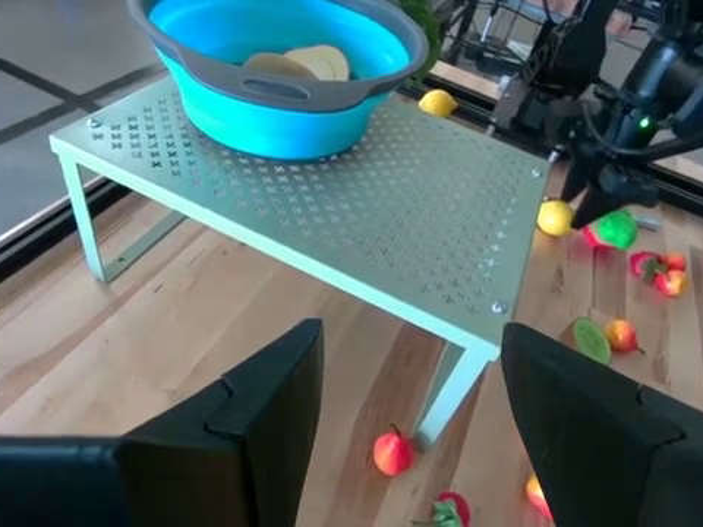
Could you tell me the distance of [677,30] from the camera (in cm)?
41.0

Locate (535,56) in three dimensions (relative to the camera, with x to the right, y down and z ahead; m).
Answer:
(0.269, -0.303, 0.682)

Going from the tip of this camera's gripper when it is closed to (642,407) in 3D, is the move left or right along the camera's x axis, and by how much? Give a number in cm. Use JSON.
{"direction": "right", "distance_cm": 2.7}

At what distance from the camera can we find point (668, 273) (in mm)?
551

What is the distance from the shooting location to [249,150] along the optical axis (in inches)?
12.71

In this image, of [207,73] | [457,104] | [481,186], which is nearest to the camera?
[207,73]

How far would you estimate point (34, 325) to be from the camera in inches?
15.25

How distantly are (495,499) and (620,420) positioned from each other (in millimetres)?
343

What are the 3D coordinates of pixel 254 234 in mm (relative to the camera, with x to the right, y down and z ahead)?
(-59, -17, 292)

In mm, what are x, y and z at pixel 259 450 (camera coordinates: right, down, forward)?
(-12, 25, 65)

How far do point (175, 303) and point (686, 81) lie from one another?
1.614 feet

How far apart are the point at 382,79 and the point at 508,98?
0.538 metres

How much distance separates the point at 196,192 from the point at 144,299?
0.164 meters

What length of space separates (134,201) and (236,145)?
23.2 centimetres

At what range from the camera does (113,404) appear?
356mm

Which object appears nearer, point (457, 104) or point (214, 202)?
point (214, 202)

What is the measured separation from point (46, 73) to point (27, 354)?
2.253 metres

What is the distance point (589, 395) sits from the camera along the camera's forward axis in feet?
0.229

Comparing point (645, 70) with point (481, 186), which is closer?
point (481, 186)

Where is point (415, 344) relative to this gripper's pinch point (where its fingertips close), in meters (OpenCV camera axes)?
(0.046, 0.056, 0.334)

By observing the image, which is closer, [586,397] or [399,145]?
[586,397]

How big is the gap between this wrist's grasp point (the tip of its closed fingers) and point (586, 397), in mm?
44

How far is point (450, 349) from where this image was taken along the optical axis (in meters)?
0.446

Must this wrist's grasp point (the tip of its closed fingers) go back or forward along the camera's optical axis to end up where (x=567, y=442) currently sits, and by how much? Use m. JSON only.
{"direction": "back", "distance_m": 0.033}

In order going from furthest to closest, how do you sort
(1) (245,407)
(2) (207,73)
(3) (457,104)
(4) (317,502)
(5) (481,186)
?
(3) (457,104)
(5) (481,186)
(4) (317,502)
(2) (207,73)
(1) (245,407)

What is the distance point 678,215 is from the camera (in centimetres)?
69.5

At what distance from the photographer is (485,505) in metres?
0.353
